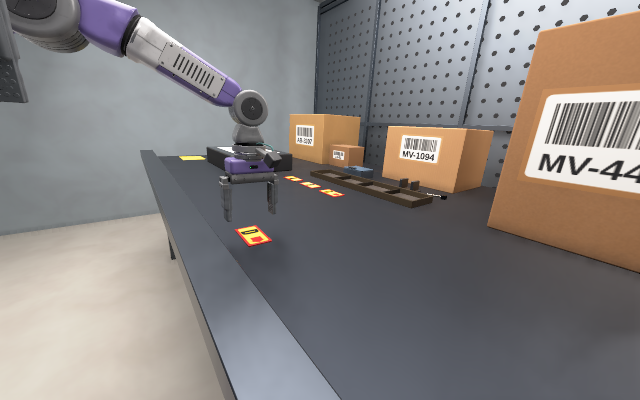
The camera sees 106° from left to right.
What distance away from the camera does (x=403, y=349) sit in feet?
0.988

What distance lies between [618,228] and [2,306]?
2521 millimetres

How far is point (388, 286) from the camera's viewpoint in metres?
0.421

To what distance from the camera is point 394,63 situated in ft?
6.270

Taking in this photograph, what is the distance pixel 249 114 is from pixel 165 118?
258.9 cm

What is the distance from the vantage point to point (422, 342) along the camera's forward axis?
0.312 meters

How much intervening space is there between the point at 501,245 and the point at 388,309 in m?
0.420

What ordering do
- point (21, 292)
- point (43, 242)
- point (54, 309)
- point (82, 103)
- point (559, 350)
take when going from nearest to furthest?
point (559, 350) < point (54, 309) < point (21, 292) < point (43, 242) < point (82, 103)

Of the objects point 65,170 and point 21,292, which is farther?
point 65,170

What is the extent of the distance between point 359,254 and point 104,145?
9.217 feet

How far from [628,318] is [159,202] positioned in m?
0.964

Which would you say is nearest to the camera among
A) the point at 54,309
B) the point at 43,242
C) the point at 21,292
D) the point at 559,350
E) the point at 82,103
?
the point at 559,350

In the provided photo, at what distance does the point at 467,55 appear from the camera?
150.6cm

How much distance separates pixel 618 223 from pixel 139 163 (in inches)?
125.06

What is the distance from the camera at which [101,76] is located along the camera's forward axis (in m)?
2.142

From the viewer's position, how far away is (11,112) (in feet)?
6.225

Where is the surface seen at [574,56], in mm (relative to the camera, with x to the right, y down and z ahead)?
(556, -314, 529)

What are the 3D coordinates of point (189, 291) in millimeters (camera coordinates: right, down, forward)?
(-191, 134, 355)

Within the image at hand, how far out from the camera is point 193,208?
600mm

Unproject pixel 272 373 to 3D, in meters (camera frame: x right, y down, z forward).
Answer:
(-0.042, 0.153, 0.213)

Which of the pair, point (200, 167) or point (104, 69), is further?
point (104, 69)

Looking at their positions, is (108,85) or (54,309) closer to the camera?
(54,309)

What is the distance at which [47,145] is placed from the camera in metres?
2.056
